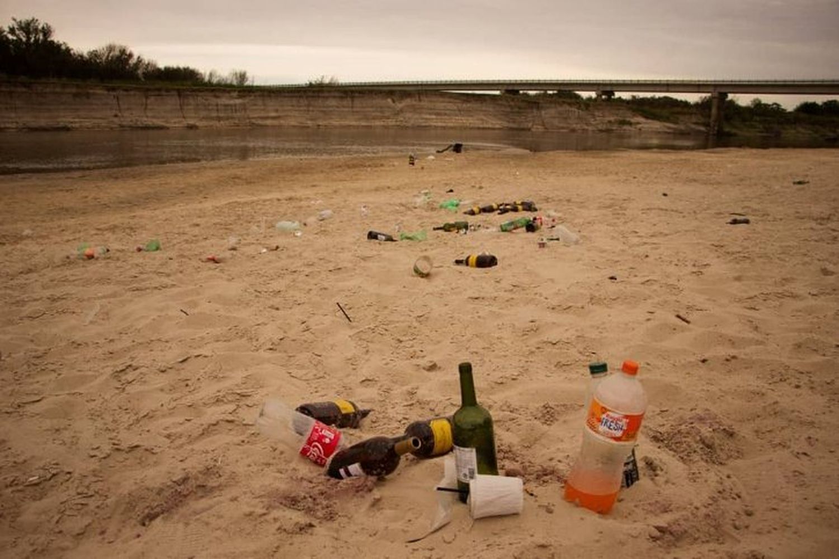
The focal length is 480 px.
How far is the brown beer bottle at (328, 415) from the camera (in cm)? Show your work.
Endpoints: (298, 405), (360, 422)
Actual size ≈ 33.4 cm
Apparent size = √((360 − 298)² + (422 − 405)²) = 64 px
Distance from the camera = focal length × actual size / apparent size = 480 × 33.4 / 64 = 250.5 cm
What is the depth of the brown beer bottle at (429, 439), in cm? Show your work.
Endpoints: (404, 433), (452, 433)
Actual size ≈ 22.5 cm
Apparent size = 452 − 404 = 48 px
Distance from the camera = focal length × actual size / apparent size = 480 × 22.5 / 48 = 225.0 cm
